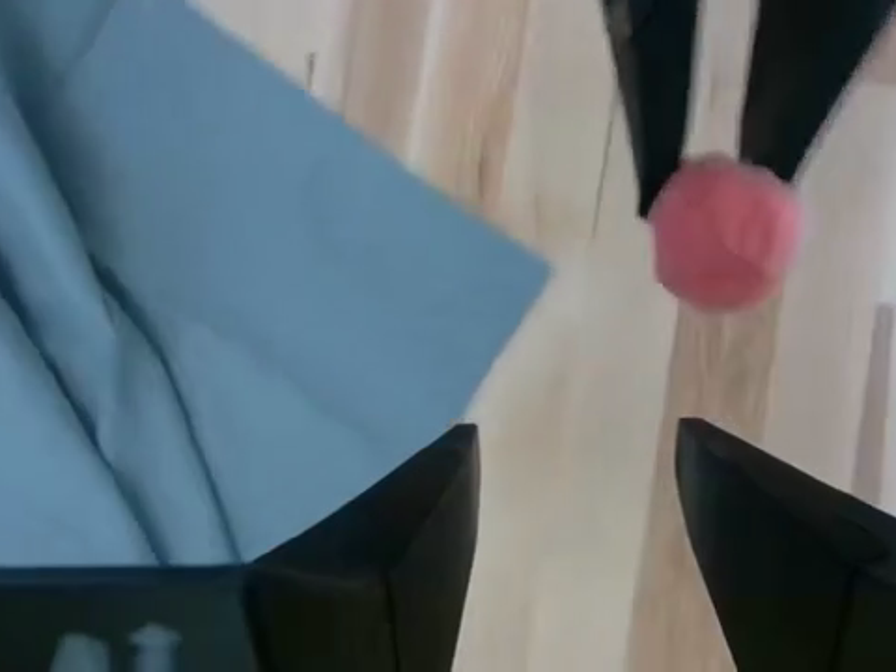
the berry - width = 3 centimeters
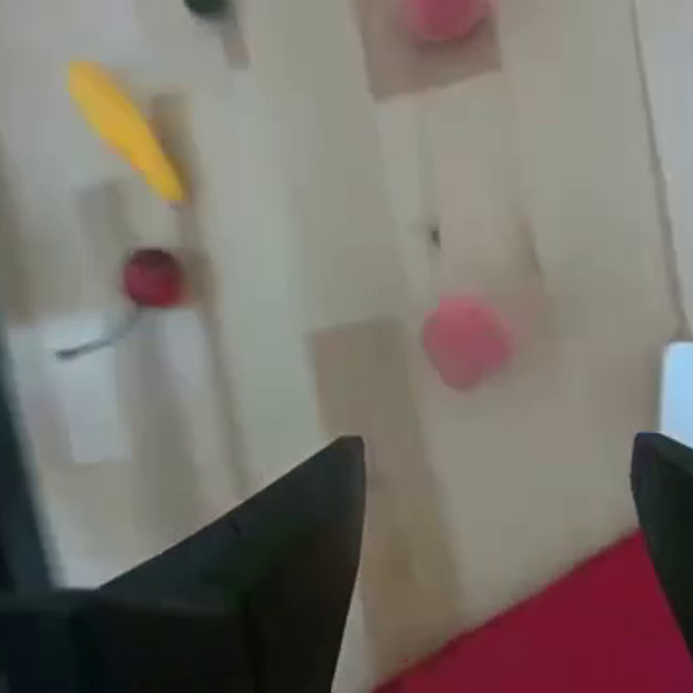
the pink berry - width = 3 centimeters
